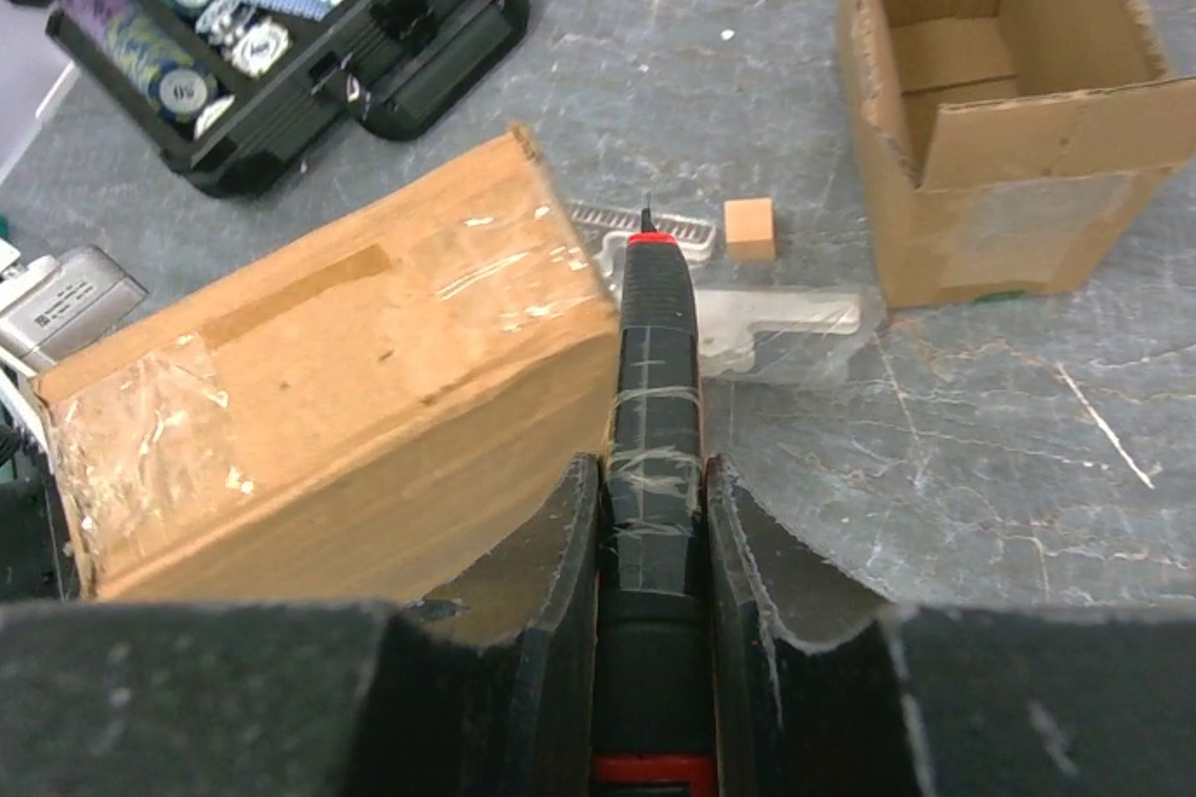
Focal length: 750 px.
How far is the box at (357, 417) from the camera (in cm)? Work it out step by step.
Physical size: about 15.7 cm
Opposite edges: (79, 560), (605, 292)
Size in the image = sqrt((605 - 79)^2 + (560 - 292)^2) = 590 px
Depth = focal length * physical size / size in the image = 750 * 15.7 / 590 = 20.0 cm
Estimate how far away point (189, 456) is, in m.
0.203
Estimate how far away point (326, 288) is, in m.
0.213
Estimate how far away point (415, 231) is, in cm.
21.6
